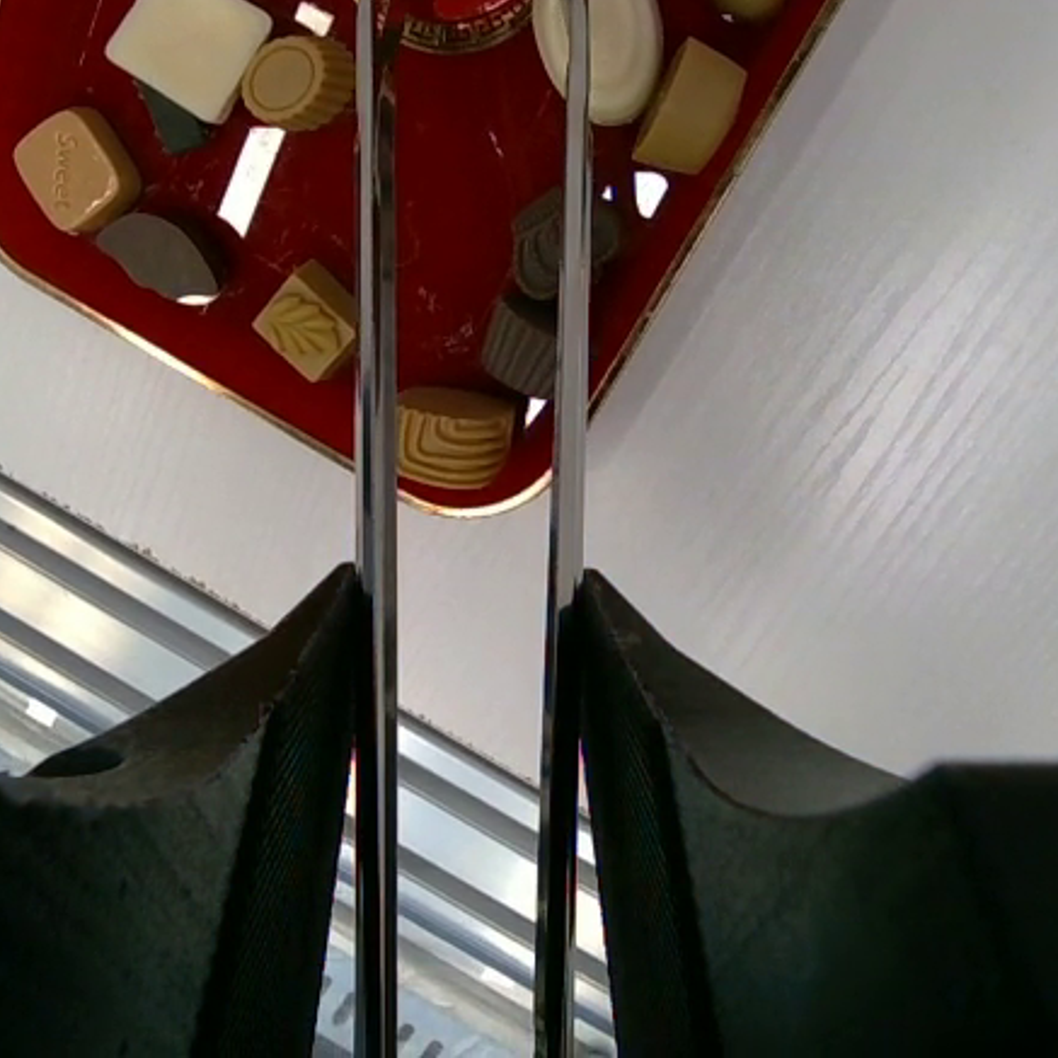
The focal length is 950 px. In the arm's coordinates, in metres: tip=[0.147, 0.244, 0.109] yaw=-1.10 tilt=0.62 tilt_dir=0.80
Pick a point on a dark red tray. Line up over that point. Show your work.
Dark red tray: at (478, 139)
Where the gripper would land: (549, 459)
Error right in the image: about -0.021 m
Error up in the image: about 0.073 m
Image right, in the arm's axes = (cos(yaw), sin(yaw)) = (cos(-1.10), sin(-1.10)) = (0.454, -0.891)
Image up, in the arm's axes = (-sin(yaw), cos(yaw)) = (0.891, 0.454)
Move = error right * image right + error up * image up = -0.021 * (0.454, -0.891) + 0.073 * (0.891, 0.454) = (0.056, 0.052) m
New position = tip + move = (0.147, 0.244) + (0.056, 0.052) = (0.203, 0.296) m
Distance to move = sqrt(0.056^2 + 0.052^2) = 0.076 m
Lined up before moving (within 0.02 m)? 0.076 >= 0.02, so no
